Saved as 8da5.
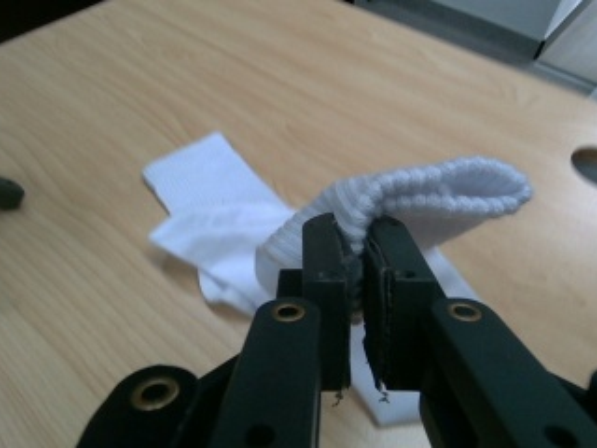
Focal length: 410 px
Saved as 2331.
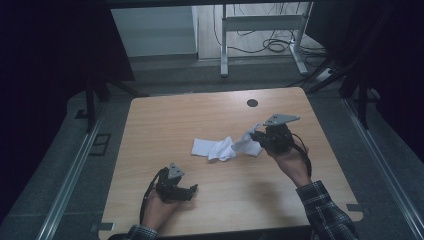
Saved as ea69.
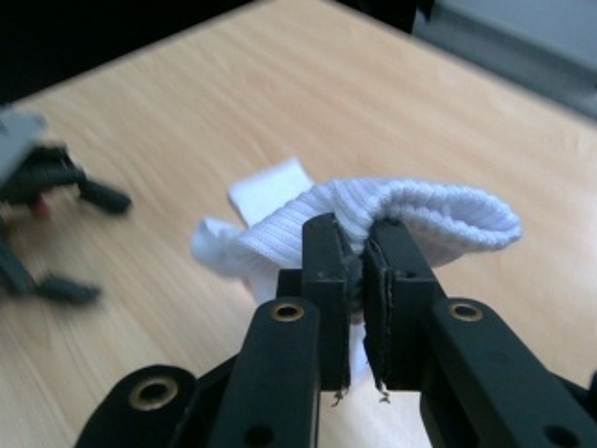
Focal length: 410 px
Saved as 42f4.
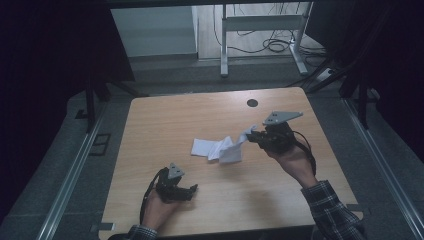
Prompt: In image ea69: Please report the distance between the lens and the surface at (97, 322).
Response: 11.6 inches

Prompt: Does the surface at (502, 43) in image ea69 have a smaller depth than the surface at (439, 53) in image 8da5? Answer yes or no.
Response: No

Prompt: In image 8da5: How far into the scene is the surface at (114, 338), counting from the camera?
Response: 9.6 inches

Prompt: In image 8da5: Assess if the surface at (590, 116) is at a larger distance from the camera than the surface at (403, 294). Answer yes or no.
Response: Yes

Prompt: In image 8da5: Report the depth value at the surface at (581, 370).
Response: 8.8 inches

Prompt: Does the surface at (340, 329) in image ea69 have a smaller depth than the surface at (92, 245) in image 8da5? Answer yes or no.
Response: Yes

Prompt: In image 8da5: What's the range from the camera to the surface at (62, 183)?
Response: 12.6 inches

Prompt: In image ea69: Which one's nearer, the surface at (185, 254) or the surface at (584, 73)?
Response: The surface at (185, 254)

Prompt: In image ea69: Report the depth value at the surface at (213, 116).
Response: 16.9 inches

